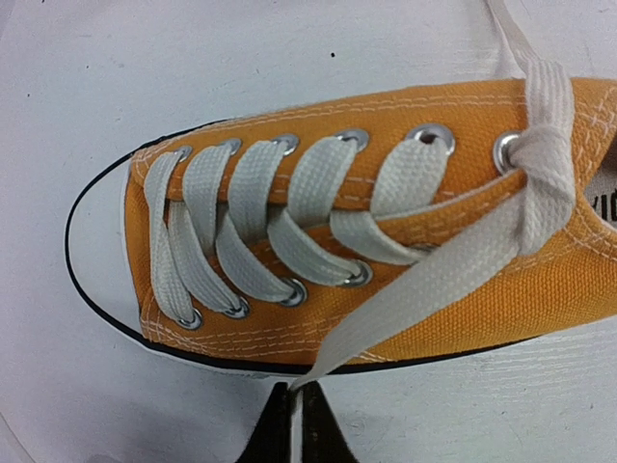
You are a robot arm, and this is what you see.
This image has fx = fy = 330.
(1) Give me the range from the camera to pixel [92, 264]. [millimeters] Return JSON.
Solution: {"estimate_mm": 97}
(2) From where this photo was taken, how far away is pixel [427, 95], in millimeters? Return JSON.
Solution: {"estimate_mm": 63}
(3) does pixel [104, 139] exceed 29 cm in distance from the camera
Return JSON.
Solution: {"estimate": false}
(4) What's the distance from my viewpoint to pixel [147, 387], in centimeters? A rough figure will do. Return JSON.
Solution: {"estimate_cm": 14}
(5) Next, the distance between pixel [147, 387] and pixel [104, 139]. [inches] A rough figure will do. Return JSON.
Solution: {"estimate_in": 5}
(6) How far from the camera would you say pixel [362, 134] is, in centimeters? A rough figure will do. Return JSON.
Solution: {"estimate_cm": 6}
